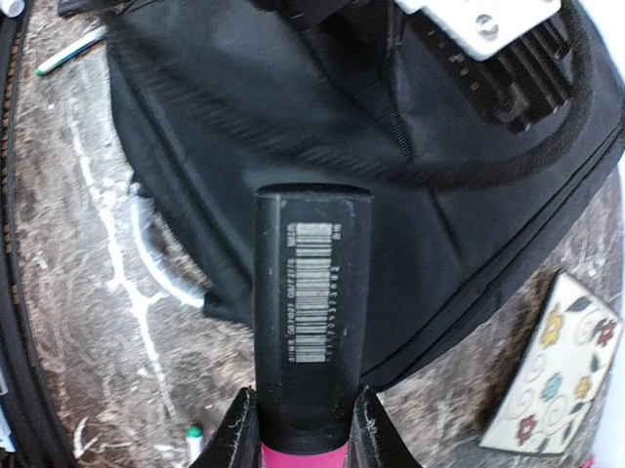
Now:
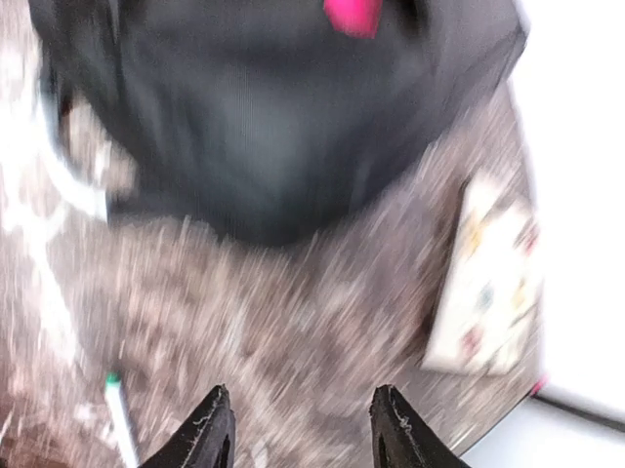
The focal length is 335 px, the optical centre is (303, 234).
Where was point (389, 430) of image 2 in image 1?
on the gripper
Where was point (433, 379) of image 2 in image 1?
[487, 453]
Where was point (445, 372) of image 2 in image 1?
[498, 450]
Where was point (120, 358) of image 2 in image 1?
[206, 417]
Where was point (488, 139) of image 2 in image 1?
[585, 223]
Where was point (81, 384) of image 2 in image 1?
[166, 428]
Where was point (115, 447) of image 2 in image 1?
out of view
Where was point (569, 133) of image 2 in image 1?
out of view
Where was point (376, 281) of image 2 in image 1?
[451, 369]
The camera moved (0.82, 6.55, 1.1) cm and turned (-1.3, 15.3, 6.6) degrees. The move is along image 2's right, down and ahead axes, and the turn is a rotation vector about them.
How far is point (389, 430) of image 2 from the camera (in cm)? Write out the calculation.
Match in image 1: it moves with the camera, so can't triangulate
Estimated depth ≈ 7.8 cm
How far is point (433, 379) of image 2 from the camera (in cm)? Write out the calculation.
Match in image 1: (487, 453)
Lens distortion: too large to triangulate
Estimated depth ≈ 33.4 cm
